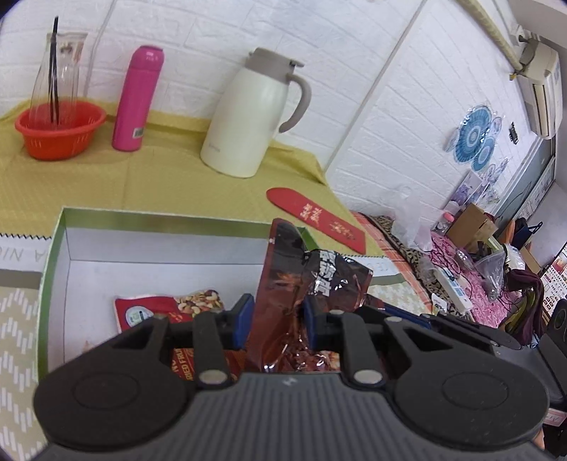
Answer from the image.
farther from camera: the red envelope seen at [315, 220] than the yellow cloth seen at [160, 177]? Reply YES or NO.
YES
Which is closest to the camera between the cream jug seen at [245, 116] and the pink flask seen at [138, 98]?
The pink flask
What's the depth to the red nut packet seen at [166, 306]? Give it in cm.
21.9 cm
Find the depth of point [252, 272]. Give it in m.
0.323 m
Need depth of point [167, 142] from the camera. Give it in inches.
19.0 in
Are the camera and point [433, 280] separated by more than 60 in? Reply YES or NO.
NO
